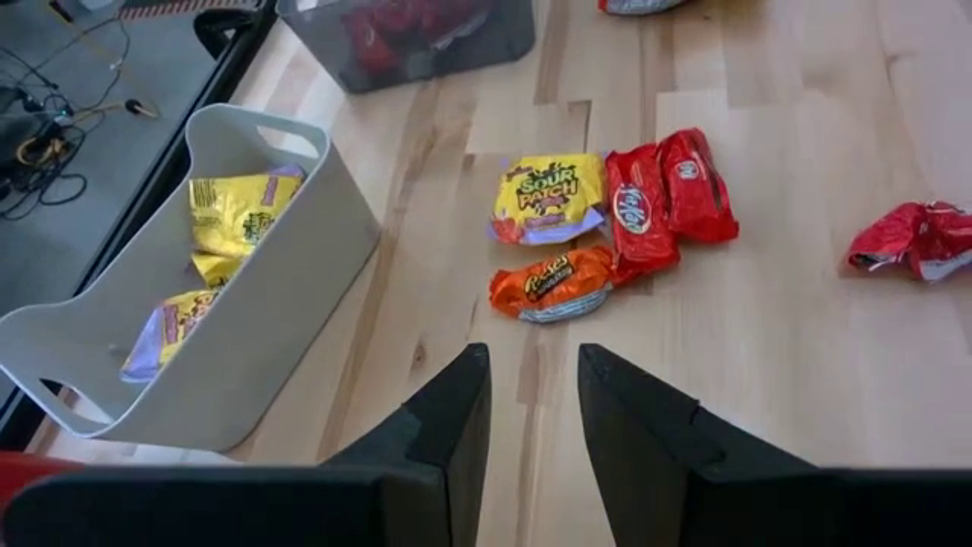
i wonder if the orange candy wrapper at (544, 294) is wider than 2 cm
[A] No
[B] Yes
B
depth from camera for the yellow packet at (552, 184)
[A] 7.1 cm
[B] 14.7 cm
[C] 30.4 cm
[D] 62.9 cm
C
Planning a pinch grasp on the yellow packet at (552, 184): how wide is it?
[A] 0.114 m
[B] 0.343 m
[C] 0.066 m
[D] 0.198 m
C
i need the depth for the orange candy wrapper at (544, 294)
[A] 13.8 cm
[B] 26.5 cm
B
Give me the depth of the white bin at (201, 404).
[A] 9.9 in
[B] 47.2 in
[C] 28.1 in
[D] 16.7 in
A
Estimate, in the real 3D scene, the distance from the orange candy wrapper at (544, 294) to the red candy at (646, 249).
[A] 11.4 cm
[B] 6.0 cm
B
